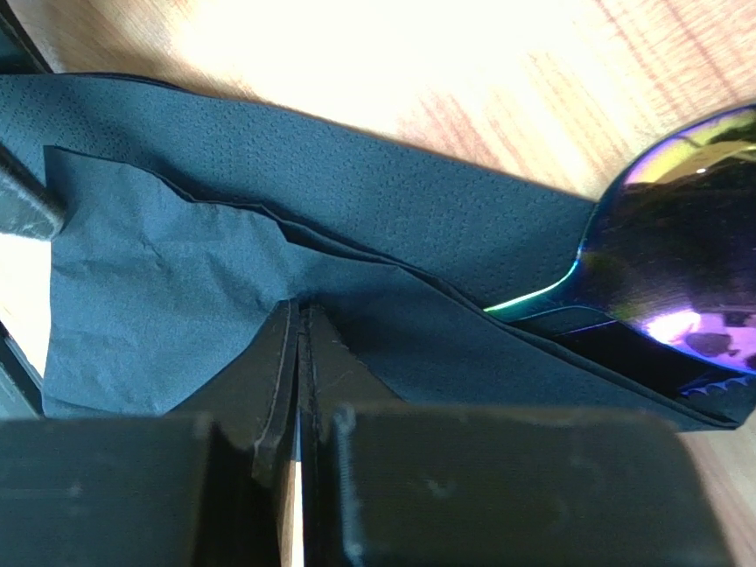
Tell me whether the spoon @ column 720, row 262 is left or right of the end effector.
right
